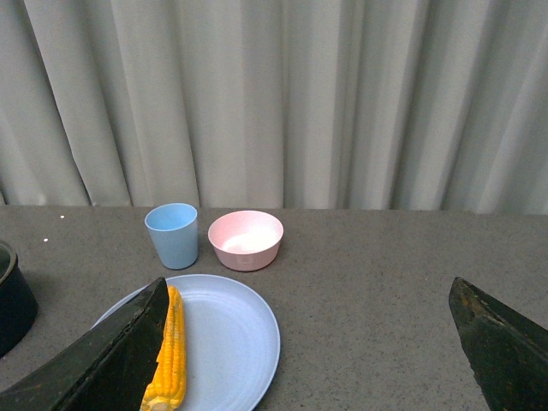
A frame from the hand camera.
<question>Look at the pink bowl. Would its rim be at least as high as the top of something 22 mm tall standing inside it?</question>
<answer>Yes</answer>
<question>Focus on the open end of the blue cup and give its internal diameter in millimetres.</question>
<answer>70 mm</answer>
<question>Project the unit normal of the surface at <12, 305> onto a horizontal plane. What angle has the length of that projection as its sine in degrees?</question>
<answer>83 deg</answer>
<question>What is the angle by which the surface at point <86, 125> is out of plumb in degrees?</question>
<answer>6 deg</answer>
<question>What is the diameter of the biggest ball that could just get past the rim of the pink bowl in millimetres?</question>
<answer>113 mm</answer>
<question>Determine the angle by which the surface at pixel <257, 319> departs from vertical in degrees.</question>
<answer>55 deg</answer>
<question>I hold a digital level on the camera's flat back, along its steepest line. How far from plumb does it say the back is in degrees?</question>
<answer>29 deg</answer>
